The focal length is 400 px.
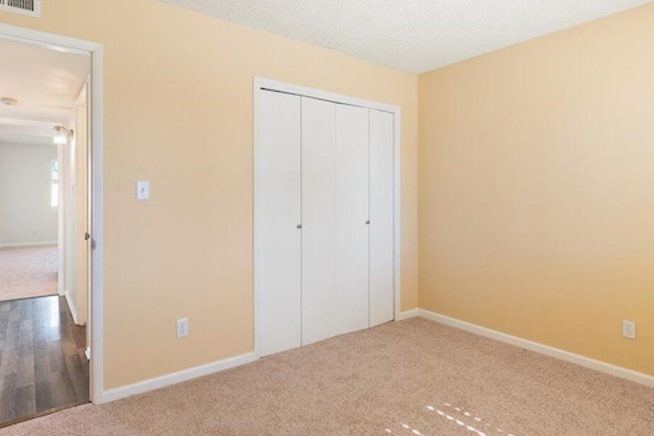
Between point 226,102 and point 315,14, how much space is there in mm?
856

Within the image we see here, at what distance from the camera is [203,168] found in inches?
105

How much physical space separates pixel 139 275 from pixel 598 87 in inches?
131

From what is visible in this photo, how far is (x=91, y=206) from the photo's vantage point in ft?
7.63

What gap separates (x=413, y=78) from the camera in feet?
13.3

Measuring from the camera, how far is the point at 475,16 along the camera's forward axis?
2.74 metres

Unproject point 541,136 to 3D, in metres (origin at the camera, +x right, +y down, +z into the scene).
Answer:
(1.64, -0.63, 3.16)

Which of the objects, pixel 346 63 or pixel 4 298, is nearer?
pixel 346 63

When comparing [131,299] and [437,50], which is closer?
[131,299]

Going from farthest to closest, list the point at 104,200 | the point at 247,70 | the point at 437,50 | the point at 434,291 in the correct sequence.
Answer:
the point at 434,291 > the point at 437,50 > the point at 247,70 > the point at 104,200

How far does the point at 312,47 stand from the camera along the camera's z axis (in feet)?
10.6

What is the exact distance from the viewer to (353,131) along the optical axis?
3.56 meters

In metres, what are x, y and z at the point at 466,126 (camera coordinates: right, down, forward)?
(1.25, -0.84, 3.66)

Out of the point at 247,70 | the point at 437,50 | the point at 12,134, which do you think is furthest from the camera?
the point at 12,134

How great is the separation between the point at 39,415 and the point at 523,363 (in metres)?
3.15

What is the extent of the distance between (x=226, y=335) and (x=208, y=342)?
0.43 ft

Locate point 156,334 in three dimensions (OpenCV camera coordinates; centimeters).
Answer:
(-109, 74, 252)

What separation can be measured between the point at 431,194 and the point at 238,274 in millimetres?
2123

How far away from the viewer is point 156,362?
2.52 metres

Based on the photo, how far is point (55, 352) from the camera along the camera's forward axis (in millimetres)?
3073

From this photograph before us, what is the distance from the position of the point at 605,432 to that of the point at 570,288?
1.12 metres

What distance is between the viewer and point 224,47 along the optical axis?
2746 millimetres

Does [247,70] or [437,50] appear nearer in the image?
[247,70]
